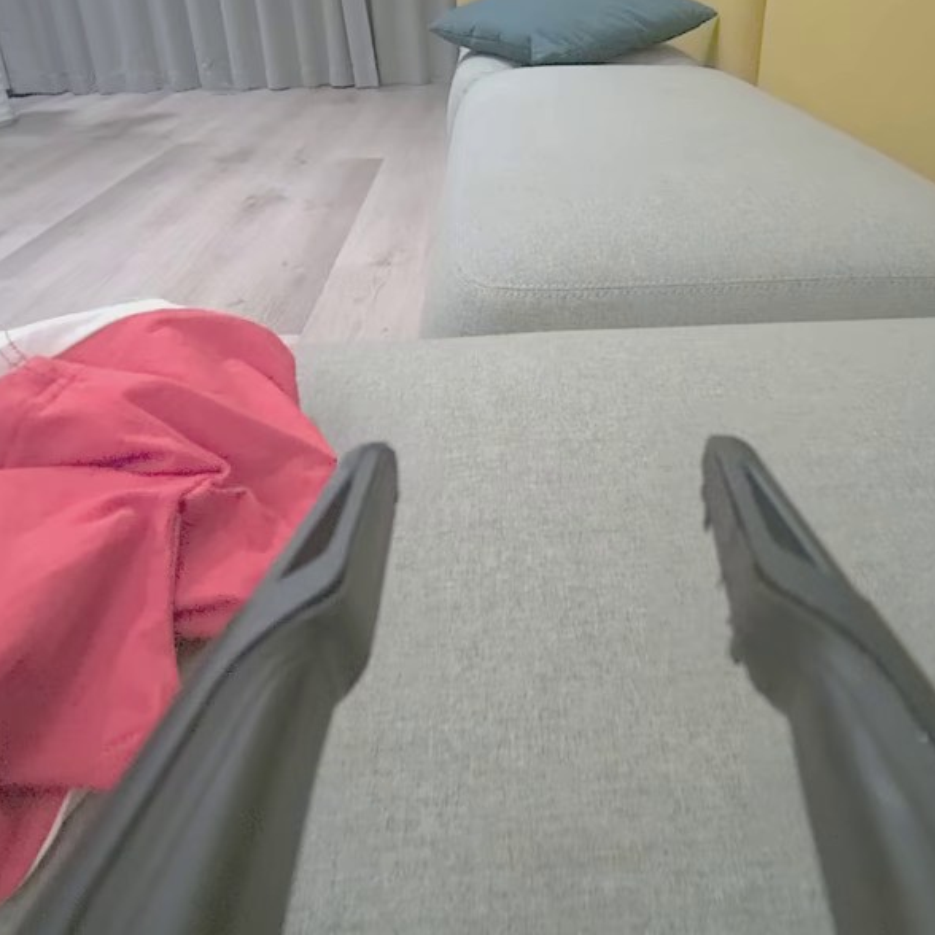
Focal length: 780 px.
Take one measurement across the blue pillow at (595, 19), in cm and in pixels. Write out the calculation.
Physical size ≈ 64.6 cm
Edges: (433, 26), (714, 15)
Size in the image = sqrt((714 - 433)^2 + (26 - 15)^2) = 281 px
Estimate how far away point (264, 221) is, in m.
1.852
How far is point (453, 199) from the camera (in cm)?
86.1
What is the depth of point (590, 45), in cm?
160.1
